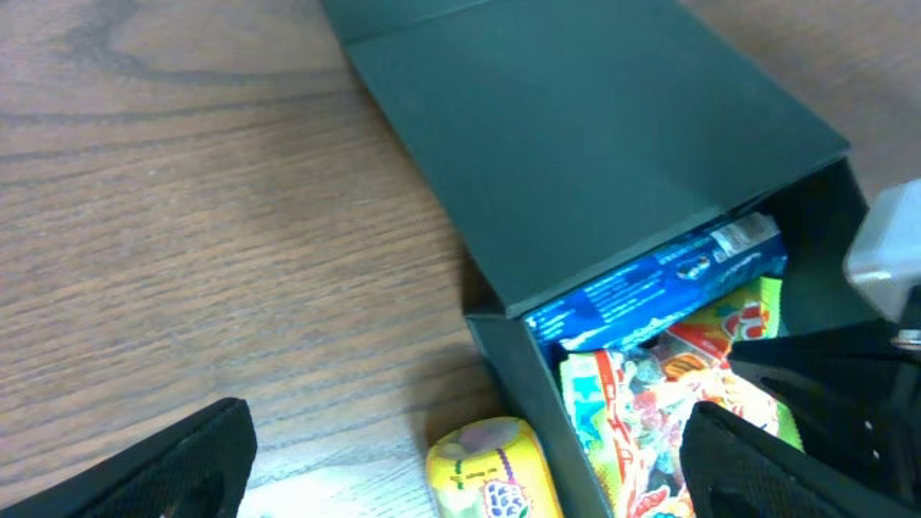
Relative to the gripper, the blue packet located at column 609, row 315 is on the right.
